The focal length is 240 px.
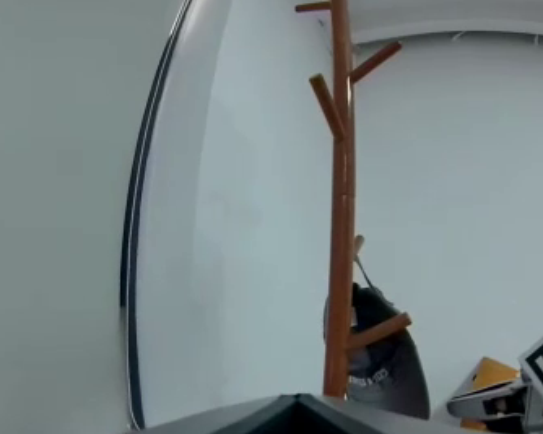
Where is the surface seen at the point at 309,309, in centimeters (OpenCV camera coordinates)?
(15.9, 38.5, 96.2)

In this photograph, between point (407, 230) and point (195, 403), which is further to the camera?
point (407, 230)

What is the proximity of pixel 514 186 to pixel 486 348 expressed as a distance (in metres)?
0.830

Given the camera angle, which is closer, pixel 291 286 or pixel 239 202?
pixel 239 202

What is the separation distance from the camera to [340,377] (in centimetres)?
25.7

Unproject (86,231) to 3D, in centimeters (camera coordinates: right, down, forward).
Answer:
(-42.9, 1.4, 51.2)

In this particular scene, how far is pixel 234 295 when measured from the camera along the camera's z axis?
22.89 inches

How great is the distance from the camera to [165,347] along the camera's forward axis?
487 millimetres

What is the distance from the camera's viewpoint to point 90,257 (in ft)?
1.674

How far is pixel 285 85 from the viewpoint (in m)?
0.892

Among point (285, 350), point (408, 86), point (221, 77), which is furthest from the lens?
point (408, 86)

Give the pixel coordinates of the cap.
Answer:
(386, 351)

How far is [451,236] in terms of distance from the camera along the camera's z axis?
1040 mm

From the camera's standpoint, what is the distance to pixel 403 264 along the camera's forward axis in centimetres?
112.3

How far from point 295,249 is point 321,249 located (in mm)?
264

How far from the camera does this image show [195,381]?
43.6 centimetres

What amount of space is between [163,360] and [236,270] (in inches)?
11.03

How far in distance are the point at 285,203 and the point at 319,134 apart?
1.655ft
